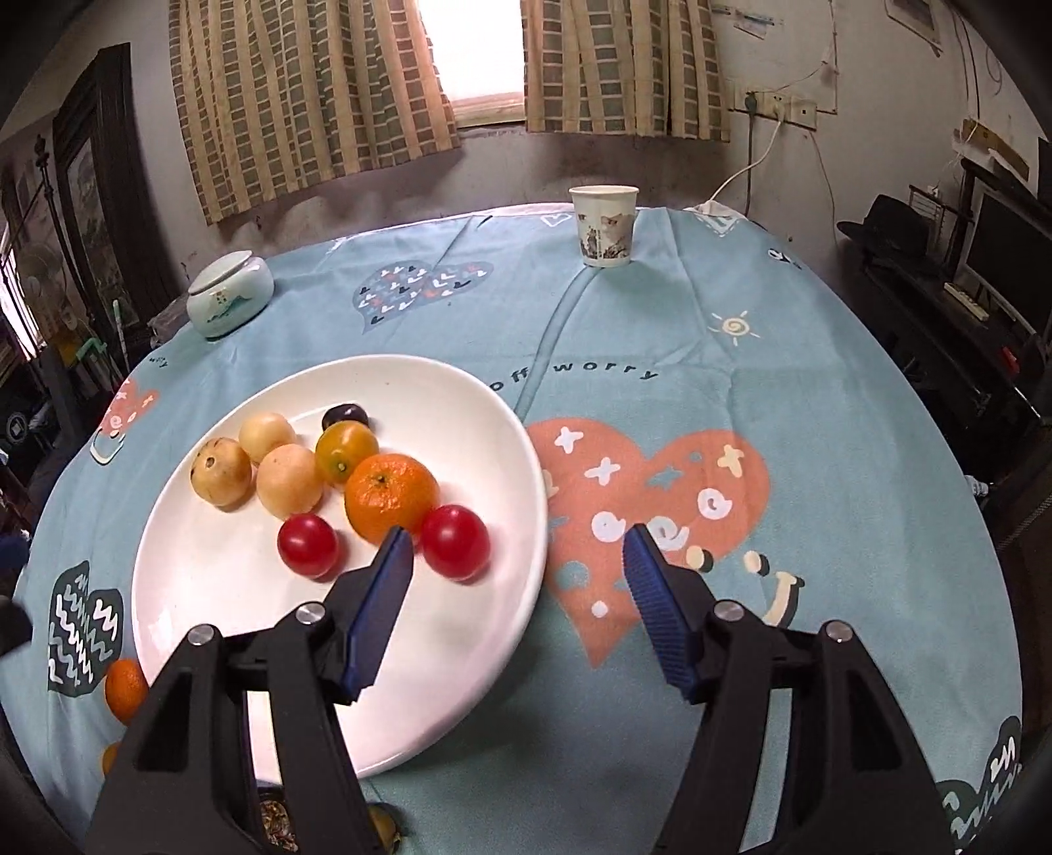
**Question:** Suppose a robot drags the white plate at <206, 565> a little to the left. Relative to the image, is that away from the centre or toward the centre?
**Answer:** away from the centre

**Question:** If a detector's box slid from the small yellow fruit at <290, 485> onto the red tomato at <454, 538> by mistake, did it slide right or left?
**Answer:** right

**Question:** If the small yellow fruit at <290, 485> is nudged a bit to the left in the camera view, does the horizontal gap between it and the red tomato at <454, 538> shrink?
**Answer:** no

